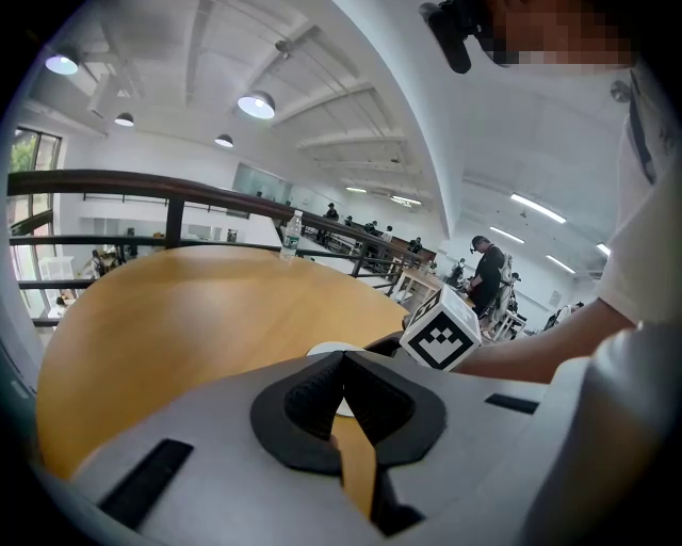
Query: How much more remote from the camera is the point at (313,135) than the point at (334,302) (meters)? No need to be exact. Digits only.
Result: 3.8
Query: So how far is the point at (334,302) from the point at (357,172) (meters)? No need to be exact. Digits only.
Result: 6.4
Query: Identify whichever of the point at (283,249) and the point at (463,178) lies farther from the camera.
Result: point at (463,178)
